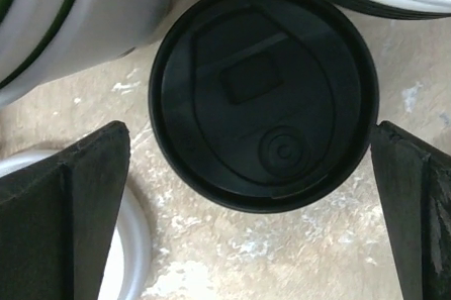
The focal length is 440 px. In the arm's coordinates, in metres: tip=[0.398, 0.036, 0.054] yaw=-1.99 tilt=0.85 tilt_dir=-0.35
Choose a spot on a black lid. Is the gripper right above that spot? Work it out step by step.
Black lid: pixel (263, 94)
Where the gripper would land: (252, 127)
Gap right in the picture ≈ 0.004 m
Gap up in the picture ≈ 0.011 m
Picture right, in the arm's axes = (cos(yaw), sin(yaw)) = (cos(-1.99), sin(-1.99)) = (-0.407, -0.913)
Picture up, in the arm's axes = (-sin(yaw), cos(yaw)) = (0.913, -0.407)
Move = gap right · picture right + gap up · picture up = 0.004 · (-0.407, -0.913) + 0.011 · (0.913, -0.407) = (0.008, -0.008) m
Target = tip + move = (0.398, 0.036) + (0.008, -0.008) = (0.406, 0.028) m
Length of the move = √(0.008² + (-0.008)²) = 0.011 m
Lined up (within 0.02 m)? 0.011 < 0.02, so yes
